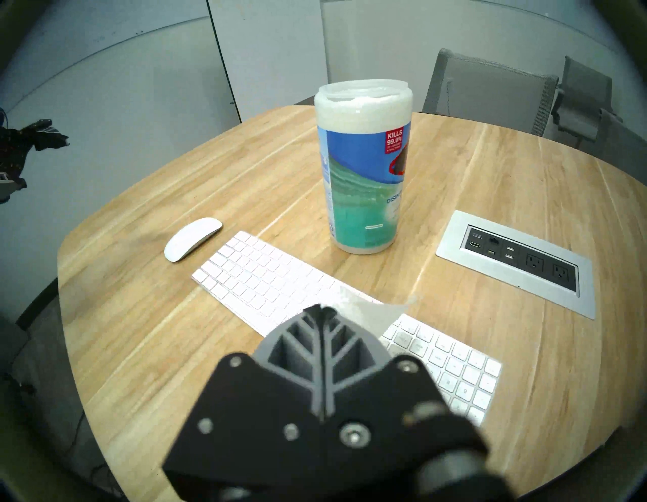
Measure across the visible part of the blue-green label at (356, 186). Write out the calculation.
Actual size ≈ 9.4 cm
Edge pixels: (325, 189), (402, 184)
Size in the image = √((402 - 325)² + (189 - 184)²) = 77 px
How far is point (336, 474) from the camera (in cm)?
3.9
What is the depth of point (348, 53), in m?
2.245
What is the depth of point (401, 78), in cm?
215.4
